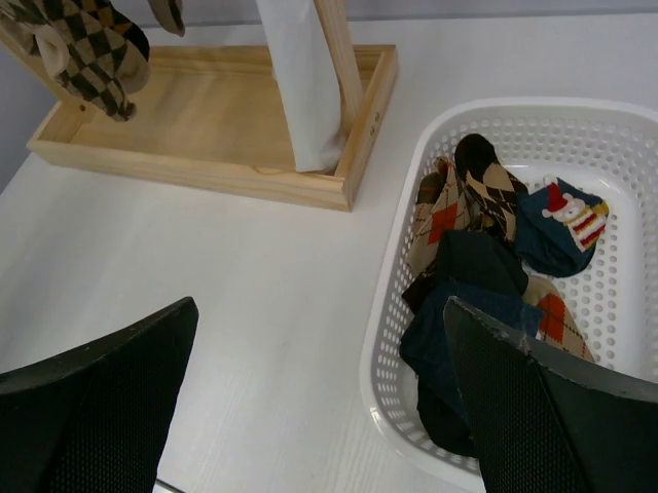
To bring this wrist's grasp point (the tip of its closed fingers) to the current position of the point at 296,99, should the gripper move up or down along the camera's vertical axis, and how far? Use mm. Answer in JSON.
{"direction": "up", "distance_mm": 148}

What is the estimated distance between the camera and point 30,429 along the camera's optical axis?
67 mm

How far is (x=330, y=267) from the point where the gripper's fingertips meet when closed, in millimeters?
324

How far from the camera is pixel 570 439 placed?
0.074 m

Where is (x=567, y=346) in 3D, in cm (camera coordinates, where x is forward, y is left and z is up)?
(35.7, -21.3, -8.7)

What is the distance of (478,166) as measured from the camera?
0.440 m

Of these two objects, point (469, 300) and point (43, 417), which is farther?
point (469, 300)

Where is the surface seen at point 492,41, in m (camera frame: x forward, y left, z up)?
(0.563, -0.232, 0.294)

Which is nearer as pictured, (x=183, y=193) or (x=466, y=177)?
(x=466, y=177)

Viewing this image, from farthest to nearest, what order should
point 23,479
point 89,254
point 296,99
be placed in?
point 89,254, point 296,99, point 23,479

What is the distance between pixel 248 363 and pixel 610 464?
41.6cm

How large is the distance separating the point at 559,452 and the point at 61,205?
2.469 ft

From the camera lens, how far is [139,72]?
20.71 inches

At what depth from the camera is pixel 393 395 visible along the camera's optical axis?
357mm

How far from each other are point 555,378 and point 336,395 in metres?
0.351

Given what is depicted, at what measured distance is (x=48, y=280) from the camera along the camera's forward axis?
1.905 ft

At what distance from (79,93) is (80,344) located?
31.2cm

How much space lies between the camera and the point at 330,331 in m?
0.439

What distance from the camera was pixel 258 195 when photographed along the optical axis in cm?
53.9

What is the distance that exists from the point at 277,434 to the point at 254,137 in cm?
40.8

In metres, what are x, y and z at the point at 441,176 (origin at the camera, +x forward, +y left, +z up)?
(0.397, -0.111, 0.073)

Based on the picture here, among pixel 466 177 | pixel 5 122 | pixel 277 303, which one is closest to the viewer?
pixel 466 177

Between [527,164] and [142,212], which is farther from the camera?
[142,212]

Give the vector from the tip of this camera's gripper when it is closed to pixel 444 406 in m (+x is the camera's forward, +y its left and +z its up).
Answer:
(0.200, -0.104, -0.116)

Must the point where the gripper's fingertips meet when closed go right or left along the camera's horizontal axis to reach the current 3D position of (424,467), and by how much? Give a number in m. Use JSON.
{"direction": "right", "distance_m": 0.072}

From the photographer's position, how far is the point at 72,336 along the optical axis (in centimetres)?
52.6

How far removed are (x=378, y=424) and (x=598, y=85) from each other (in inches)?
18.88
